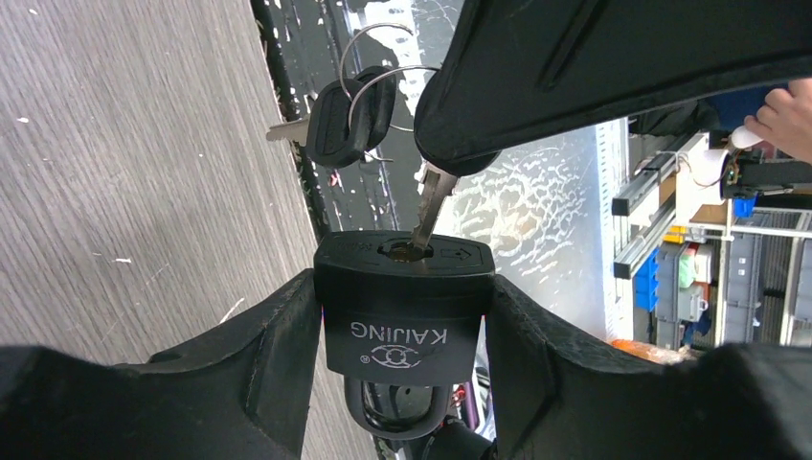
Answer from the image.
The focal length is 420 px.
To fit around the matt black padlock, the fingers should spread 50 mm.
The camera sees the matt black padlock at a depth of 122 mm.
